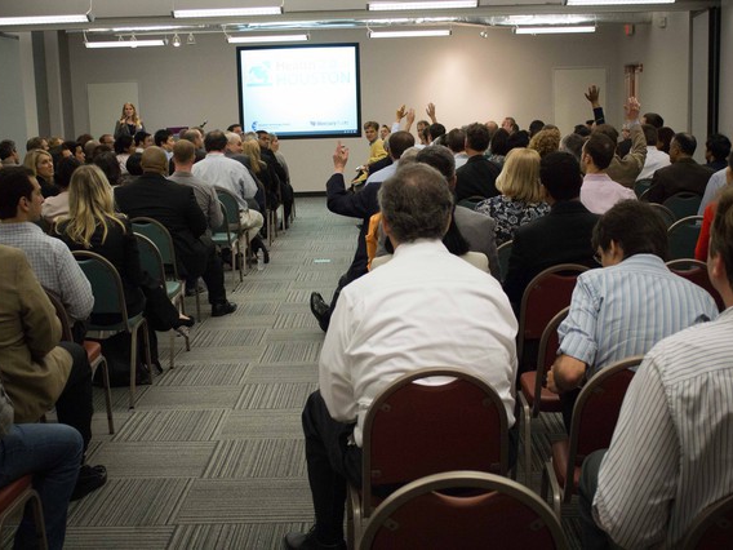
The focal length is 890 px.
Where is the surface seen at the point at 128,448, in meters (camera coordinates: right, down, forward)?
(-1.14, 0.83, 4.25)

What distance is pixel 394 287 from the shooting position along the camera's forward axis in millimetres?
2396

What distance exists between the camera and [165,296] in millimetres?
5149

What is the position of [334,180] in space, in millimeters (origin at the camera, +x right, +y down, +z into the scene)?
(-193, -579, 5447)

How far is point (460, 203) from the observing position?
6431 mm

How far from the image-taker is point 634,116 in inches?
322

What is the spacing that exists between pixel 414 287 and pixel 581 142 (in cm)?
514

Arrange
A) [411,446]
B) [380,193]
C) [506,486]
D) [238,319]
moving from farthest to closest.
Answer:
[238,319], [380,193], [411,446], [506,486]

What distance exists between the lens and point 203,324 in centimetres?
677

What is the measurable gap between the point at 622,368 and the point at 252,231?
261 inches

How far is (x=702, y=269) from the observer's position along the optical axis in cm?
379

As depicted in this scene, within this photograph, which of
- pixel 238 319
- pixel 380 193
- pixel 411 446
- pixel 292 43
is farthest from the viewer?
pixel 292 43

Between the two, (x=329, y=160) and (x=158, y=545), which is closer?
(x=158, y=545)

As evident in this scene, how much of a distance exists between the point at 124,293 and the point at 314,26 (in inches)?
343

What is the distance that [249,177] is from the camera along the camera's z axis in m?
8.76

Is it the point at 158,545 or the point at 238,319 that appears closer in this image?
the point at 158,545

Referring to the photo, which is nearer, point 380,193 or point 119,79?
point 380,193

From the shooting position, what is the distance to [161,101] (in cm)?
1670

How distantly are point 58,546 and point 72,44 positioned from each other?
15.2 meters

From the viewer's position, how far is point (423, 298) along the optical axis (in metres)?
2.38

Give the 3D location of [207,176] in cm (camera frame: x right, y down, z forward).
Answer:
(-151, -93, 843)

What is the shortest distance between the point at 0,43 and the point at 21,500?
1101 centimetres

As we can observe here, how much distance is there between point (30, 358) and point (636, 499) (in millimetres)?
2116
